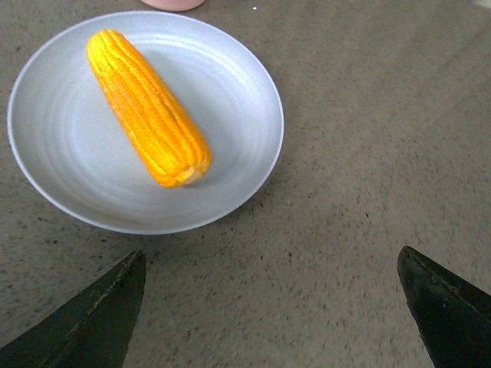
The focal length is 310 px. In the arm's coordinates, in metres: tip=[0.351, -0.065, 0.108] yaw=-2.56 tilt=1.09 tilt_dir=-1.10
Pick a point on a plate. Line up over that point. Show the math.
Plate: at (74, 152)
Spot straight below the gripper: (210, 320)
Gap right in the picture ≈ -0.124 m
Gap up in the picture ≈ 0.119 m
Picture right, in the arm's axes = (cos(yaw), sin(yaw)) = (cos(-2.56), sin(-2.56)) = (-0.836, -0.549)
Picture up, in the arm's axes = (-sin(yaw), cos(yaw)) = (0.549, -0.836)
Move = gap right × picture right + gap up × picture up = -0.124 × (-0.836, -0.549) + 0.119 × (0.549, -0.836) = (0.169, -0.031) m
Target = tip + move = (0.351, -0.065) + (0.169, -0.031) = (0.520, -0.096) m
Length of the move = √(0.169² + (-0.031)²) = 0.172 m
Lined up already (within 0.02 m)? 0.172 ≥ 0.02, so no
